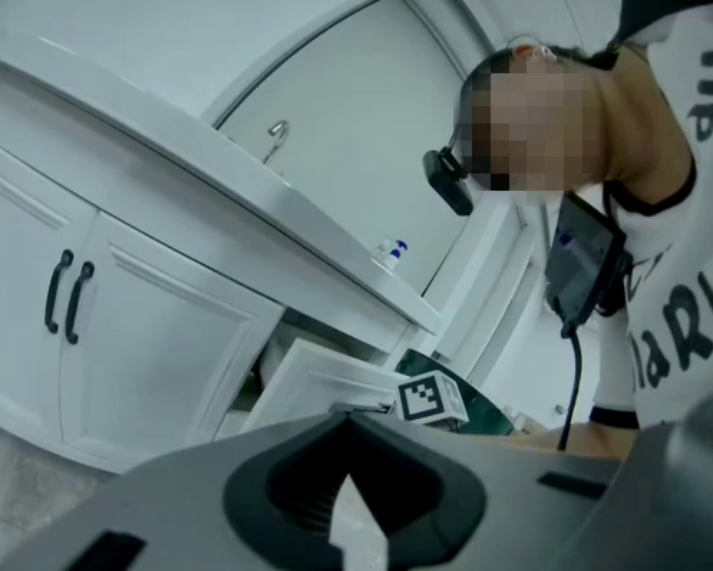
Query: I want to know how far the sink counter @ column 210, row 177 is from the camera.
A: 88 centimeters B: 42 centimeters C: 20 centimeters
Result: C
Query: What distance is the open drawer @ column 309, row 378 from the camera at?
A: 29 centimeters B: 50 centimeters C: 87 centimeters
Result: A
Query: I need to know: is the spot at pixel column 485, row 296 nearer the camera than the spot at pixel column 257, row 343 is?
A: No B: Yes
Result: A
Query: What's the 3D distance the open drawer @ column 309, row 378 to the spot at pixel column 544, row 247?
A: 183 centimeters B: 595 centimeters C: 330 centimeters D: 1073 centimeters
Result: C
